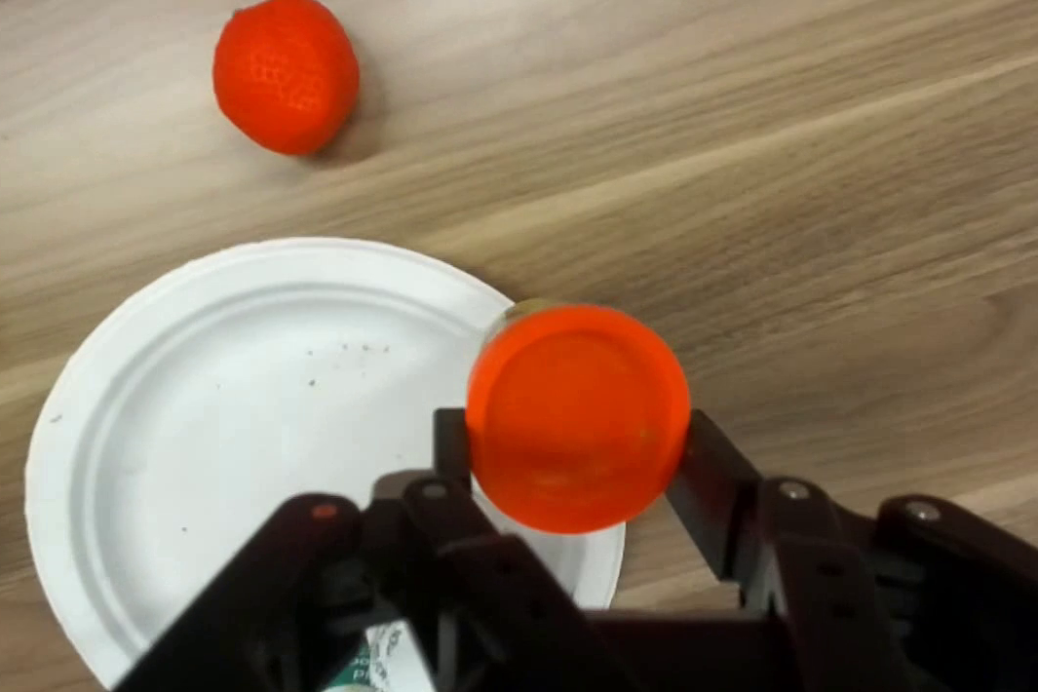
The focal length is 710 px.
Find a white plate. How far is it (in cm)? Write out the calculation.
Location: (205, 447)
Opposite edges: (32, 553), (446, 264)
Size in pixels = √((446 − 32)² + (553 − 264)²) = 505 px
Physical size ≈ 18.6 cm
Depth = focal length × physical size / size in pixels = 710 × 18.6 / 505 = 26.2 cm
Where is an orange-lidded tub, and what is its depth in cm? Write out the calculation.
Location: (579, 412)
Opposite edges: (566, 534), (588, 305)
Size in pixels = √((588 − 566)² + (534 − 305)²) = 230 px
Physical size ≈ 5.1 cm
Depth = focal length × physical size / size in pixels = 710 × 5.1 / 230 = 15.7 cm
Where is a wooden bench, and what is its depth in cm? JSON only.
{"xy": [788, 195], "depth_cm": 25.3}
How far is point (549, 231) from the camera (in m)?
0.257
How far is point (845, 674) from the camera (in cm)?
7.5
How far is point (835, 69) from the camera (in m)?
0.243
